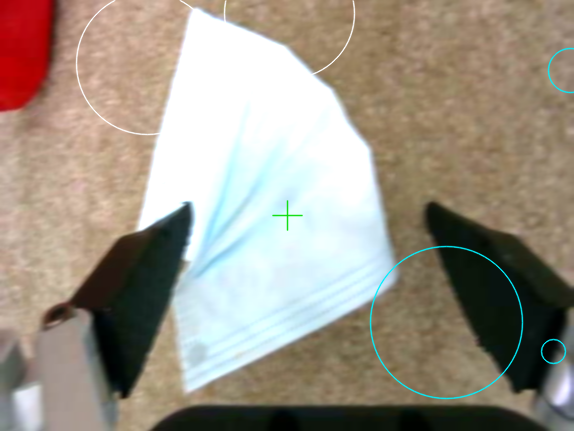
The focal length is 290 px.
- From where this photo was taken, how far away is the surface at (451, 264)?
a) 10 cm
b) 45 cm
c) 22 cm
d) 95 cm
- a
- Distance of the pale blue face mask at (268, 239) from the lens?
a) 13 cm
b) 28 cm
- a
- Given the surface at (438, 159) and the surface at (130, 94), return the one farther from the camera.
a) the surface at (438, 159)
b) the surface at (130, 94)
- b
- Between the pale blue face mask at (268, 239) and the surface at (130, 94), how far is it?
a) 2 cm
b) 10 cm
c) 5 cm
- b
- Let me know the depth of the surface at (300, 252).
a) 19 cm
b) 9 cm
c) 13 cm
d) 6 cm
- c
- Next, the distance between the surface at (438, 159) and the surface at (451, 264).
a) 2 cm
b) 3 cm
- b
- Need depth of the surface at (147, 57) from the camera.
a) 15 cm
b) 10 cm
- a
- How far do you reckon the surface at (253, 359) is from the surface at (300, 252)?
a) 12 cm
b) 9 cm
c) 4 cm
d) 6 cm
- c
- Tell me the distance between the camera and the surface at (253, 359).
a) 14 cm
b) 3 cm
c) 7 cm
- a
